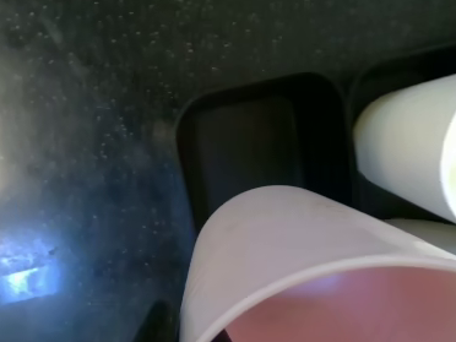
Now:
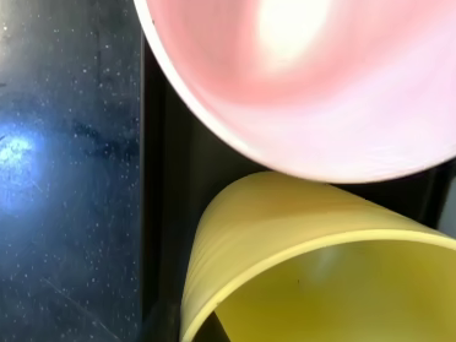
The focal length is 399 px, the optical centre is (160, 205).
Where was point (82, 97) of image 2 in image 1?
[138, 249]
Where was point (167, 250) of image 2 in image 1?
hidden
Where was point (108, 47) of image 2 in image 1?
[147, 218]
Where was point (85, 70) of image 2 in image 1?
[136, 234]
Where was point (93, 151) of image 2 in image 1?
[152, 278]
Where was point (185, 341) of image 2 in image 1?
on the gripper
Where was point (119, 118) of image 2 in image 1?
[163, 255]
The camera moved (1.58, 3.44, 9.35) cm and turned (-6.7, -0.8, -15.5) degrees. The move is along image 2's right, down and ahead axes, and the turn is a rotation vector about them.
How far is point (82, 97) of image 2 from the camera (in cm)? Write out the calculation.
Same point in image 1: (138, 249)
Lens distortion: small
Without the rotation = (138, 249) rotated by (6.7, 0.8, 15.5) degrees = (139, 196)
Shift in y = 196 - 97 = 99 px
Pixels from centre = 196 - 205 = -9 px
Depth = (focal length * move down - pixels from centre * move ahead) / shift = (399 * 3.44 - (-9) * 9.35) / 99 = (1372.56 - (-84.15)) / 99 = 1456.71 / 99 = 14.7 cm
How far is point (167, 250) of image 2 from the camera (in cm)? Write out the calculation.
Same point in image 1: hidden, so can't triangulate
Depth ≈ 16.5 cm
